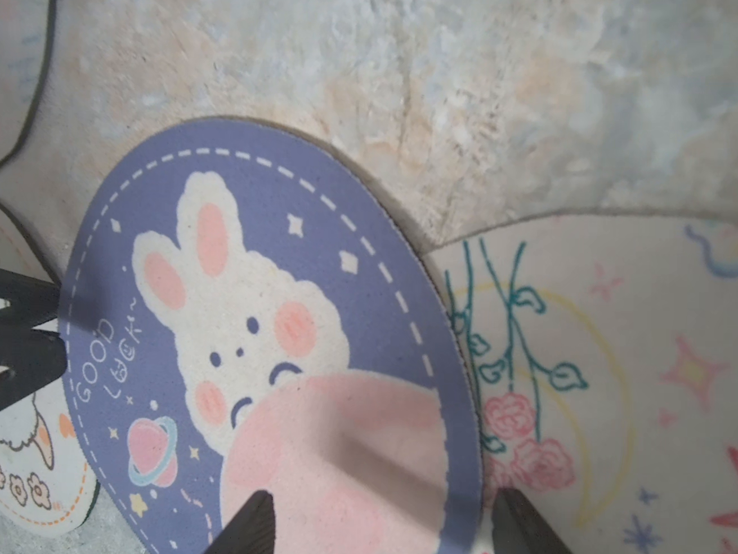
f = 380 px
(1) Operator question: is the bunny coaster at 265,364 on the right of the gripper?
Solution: No.
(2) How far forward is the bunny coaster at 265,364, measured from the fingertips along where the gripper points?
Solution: 4 centimetres.
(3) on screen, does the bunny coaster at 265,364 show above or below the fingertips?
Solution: Above.
